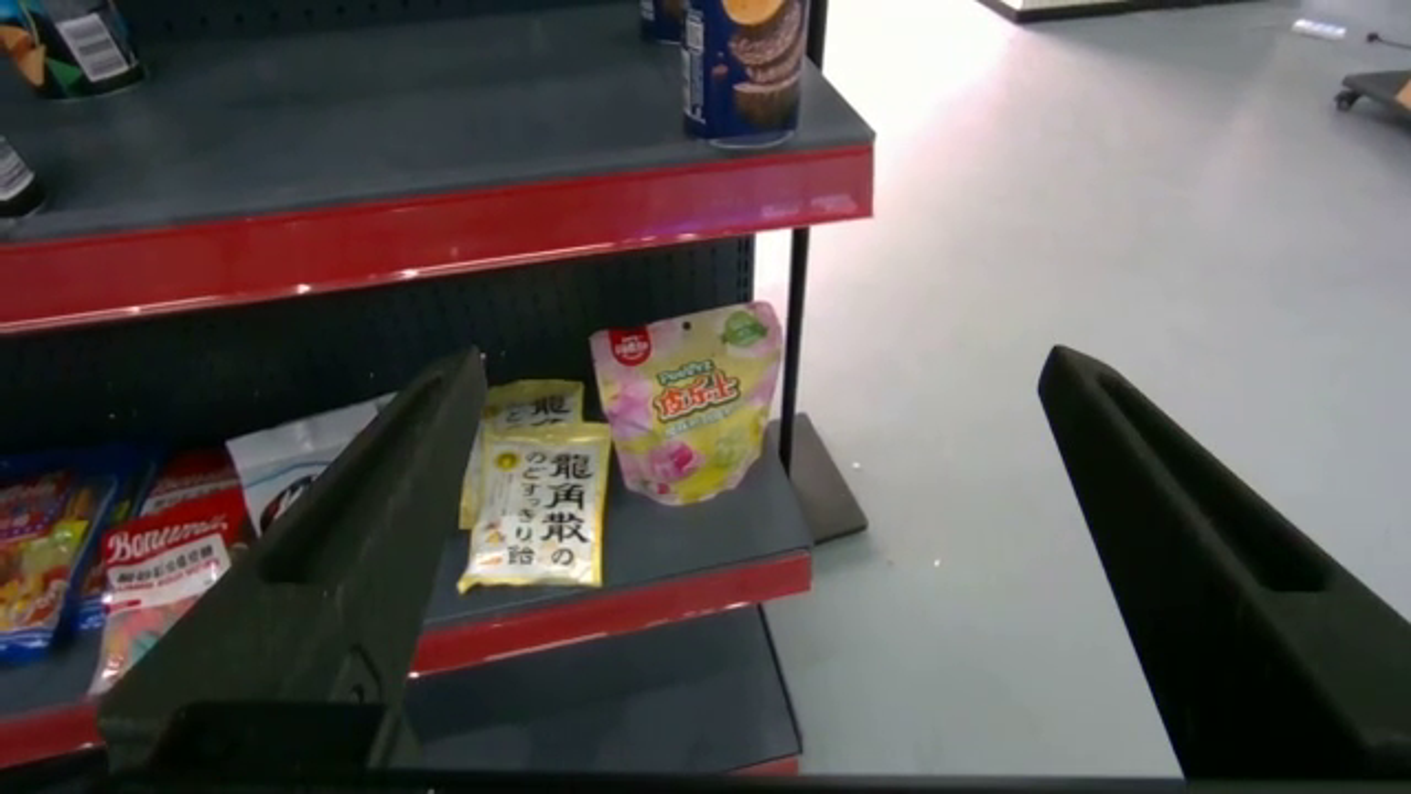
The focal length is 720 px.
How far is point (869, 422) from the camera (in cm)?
157.1
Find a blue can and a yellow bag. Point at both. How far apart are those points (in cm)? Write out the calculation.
Blue can: at (739, 67), depth ≈ 36.7 cm
Yellow bag: at (534, 499), depth ≈ 71.9 cm
Gap in the image plane ≈ 32.8 cm
Depth gap = 71.9 - 36.7 = 35.2 cm
Total distance = √(gap in the image plane² + depth gap²) = √(32.8² + 35.2²) = 48.1 cm
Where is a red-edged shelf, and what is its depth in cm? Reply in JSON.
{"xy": [444, 232], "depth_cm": 37.3}
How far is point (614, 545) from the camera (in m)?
0.711
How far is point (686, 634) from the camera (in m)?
1.068
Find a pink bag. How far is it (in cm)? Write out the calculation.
Location: (686, 409)
Edges: (609, 425), (774, 391)
Size in the image = √((774 - 609)² + (425 - 391)²) = 168 px
True size ≈ 16.0 cm
Distance = focal length · true size / size in the image = 720 · 16.0 / 168 = 68.6 cm
